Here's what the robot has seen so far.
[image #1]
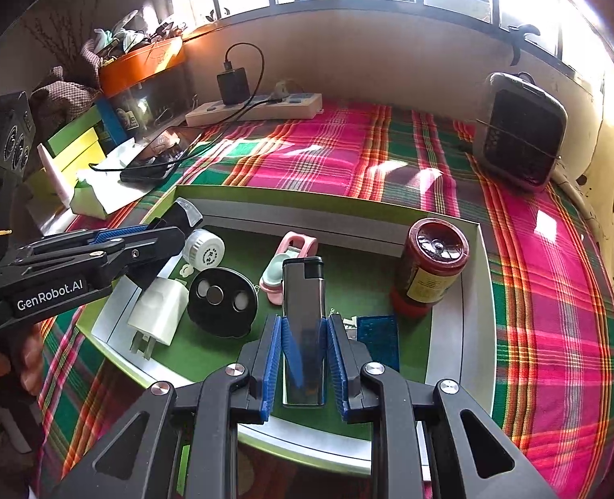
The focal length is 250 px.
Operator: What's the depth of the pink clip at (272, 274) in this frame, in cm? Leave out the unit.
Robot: 13.8
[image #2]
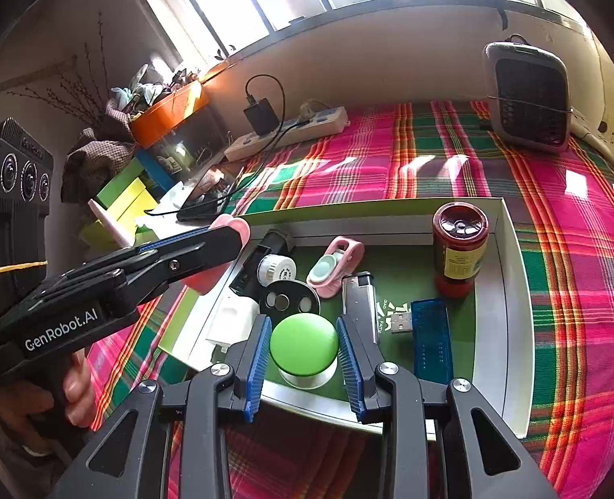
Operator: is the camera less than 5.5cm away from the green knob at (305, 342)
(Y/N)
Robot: N
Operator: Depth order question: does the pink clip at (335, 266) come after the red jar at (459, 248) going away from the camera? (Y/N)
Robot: Y
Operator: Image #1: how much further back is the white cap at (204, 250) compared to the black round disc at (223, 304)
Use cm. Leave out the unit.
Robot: 2.3
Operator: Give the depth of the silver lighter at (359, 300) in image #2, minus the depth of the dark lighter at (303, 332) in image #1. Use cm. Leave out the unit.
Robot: 4.1
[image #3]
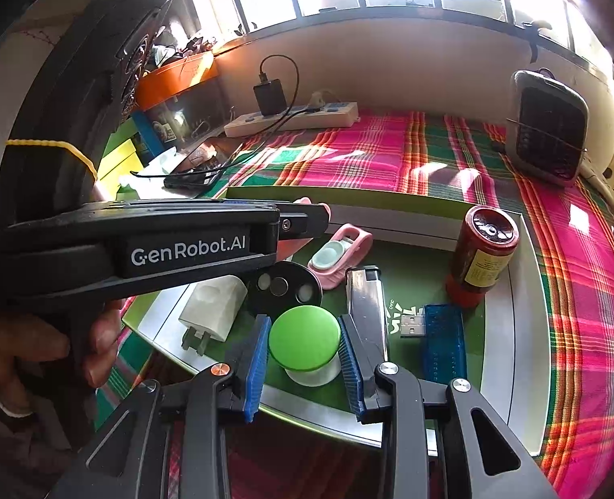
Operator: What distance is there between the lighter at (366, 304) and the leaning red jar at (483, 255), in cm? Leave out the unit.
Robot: 6.9
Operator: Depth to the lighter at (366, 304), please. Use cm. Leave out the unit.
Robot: 13.3
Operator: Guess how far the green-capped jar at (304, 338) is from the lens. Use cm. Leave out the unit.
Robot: 10.6
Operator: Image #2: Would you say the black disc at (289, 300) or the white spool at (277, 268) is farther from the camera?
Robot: white spool
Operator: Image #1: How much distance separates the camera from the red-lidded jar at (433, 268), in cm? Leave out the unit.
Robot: 9.5
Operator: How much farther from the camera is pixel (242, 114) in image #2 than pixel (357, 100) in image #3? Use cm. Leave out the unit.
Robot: 12.7
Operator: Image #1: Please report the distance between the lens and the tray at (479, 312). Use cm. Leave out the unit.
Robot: 11.1
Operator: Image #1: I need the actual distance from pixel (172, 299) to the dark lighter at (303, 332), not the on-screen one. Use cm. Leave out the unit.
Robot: 8.6
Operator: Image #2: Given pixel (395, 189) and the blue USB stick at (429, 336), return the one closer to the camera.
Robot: blue USB stick at (429, 336)
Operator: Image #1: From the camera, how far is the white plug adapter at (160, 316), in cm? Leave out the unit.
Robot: 12.7
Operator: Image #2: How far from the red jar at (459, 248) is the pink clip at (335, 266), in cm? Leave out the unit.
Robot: 8.6
